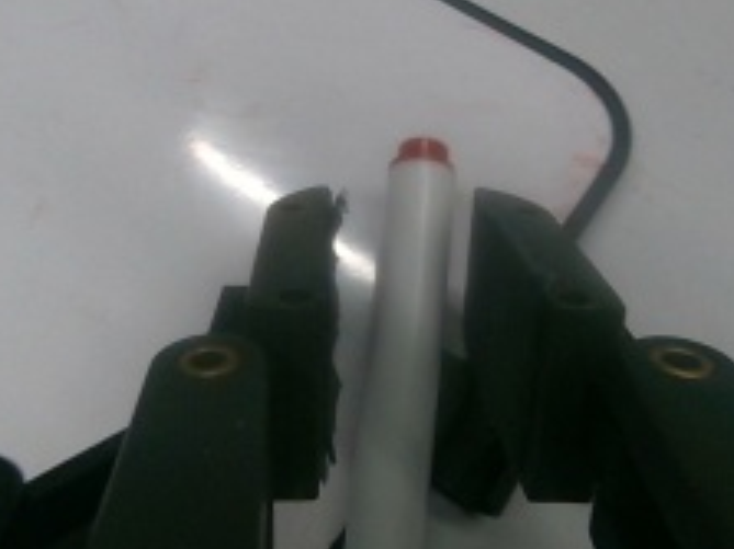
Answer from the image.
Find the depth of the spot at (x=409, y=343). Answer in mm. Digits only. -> 92
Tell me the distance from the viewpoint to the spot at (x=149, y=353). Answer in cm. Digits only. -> 11.0
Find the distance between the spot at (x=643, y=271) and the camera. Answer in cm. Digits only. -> 12.5
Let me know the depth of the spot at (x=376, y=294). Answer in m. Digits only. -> 0.096
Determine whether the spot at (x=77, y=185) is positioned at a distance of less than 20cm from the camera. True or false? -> True.
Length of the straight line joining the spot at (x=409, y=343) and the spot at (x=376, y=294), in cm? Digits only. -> 0.9
